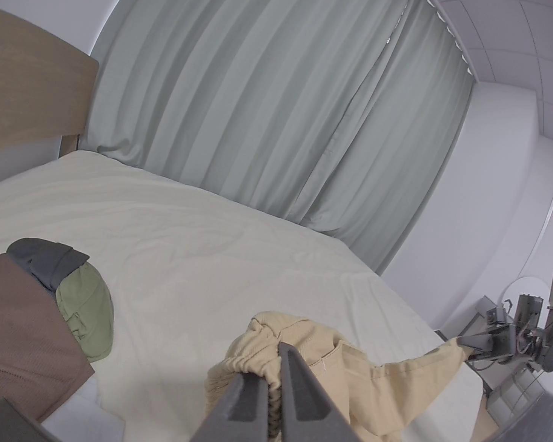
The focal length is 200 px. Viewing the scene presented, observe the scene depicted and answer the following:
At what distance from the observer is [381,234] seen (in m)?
1.779

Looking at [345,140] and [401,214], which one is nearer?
[345,140]

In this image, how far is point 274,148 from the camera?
1.166 m

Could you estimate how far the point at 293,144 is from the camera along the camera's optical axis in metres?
1.231

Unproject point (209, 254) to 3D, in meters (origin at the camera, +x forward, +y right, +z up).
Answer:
(0.524, -0.188, -0.092)

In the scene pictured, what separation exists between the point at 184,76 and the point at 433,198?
2.357 m

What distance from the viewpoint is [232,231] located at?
2.497 ft

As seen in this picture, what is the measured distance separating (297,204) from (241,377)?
1359 mm

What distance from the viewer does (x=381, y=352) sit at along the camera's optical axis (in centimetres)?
44.0

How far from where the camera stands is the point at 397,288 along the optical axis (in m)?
1.808

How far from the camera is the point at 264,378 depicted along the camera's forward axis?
0.056 meters

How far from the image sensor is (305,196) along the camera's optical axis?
1374mm

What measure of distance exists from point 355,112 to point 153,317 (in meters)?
1.480

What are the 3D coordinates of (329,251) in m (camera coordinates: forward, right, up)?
(1.163, 0.321, -0.181)

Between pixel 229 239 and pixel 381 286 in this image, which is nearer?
pixel 229 239

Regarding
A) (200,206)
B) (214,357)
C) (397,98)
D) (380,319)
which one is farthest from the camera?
(397,98)

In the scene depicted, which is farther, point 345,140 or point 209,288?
point 345,140

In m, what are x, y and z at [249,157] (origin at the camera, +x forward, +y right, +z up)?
(1.162, -0.161, 0.386)

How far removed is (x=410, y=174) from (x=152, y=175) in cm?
199.7

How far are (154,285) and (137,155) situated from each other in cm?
93.9

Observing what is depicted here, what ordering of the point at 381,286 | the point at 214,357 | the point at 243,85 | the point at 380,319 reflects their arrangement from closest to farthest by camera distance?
the point at 214,357, the point at 380,319, the point at 243,85, the point at 381,286

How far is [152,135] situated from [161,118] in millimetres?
107

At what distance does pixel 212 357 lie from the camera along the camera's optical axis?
0.837 feet
